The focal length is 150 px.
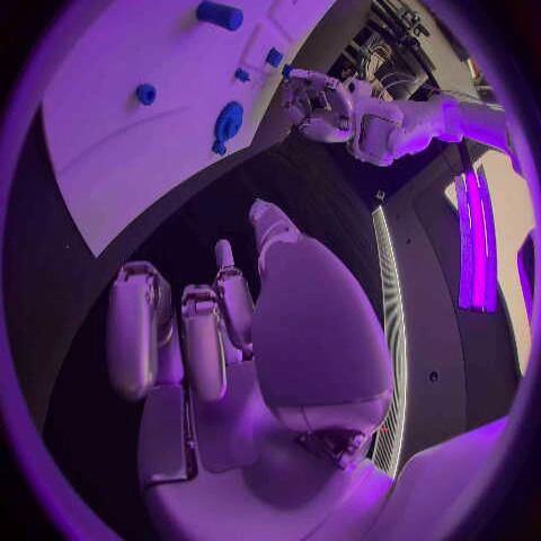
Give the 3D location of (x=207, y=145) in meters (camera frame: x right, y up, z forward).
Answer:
(-0.100, 0.170, 0.215)

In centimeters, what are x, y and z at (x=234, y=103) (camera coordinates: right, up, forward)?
(-5.0, 21.2, 18.2)

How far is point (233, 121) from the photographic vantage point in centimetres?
20.0

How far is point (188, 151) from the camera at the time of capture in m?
0.18

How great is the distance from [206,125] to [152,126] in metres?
0.10

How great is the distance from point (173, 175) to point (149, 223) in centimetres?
8.1

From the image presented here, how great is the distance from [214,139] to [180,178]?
0.08 m

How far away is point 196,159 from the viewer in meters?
0.21

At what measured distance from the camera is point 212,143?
22.0 centimetres

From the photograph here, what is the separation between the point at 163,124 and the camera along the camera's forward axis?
4.44 inches

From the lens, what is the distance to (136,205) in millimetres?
150

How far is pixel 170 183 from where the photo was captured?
0.626 ft

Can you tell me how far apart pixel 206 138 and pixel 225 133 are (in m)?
0.03

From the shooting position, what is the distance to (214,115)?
0.568 ft

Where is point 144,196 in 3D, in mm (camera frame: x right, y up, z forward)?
(-163, 78, 155)

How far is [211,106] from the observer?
6.05 inches
